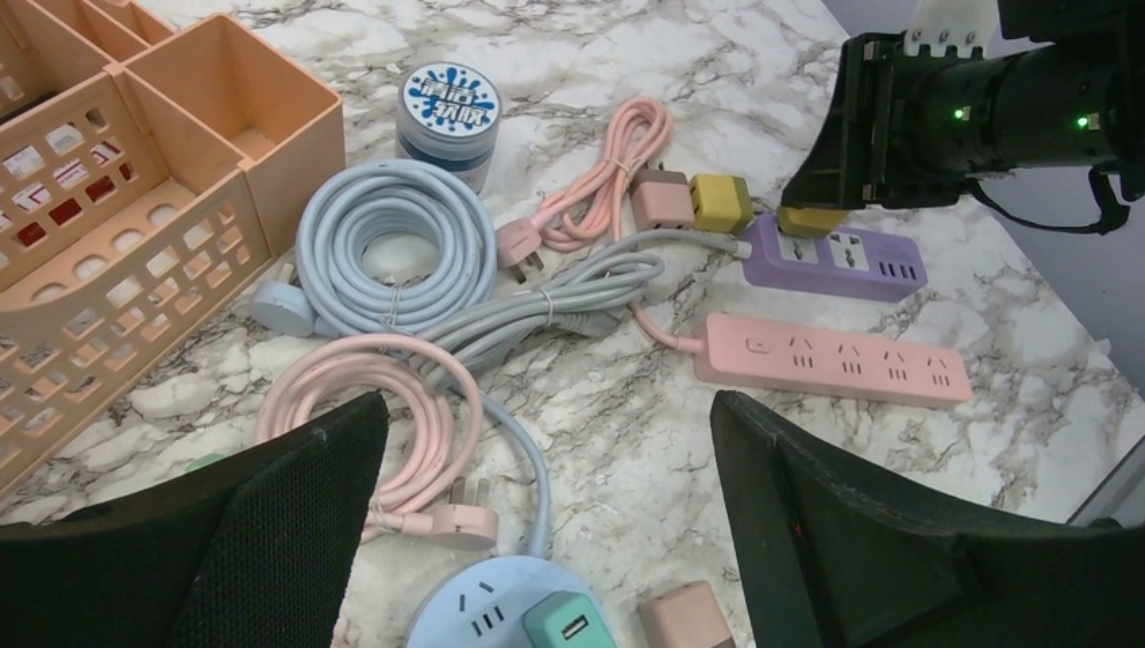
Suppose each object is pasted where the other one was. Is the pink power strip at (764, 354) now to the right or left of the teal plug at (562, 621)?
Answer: left
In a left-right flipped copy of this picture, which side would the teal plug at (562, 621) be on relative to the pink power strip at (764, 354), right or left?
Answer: right
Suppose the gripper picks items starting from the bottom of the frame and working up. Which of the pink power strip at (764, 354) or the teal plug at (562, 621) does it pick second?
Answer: the pink power strip
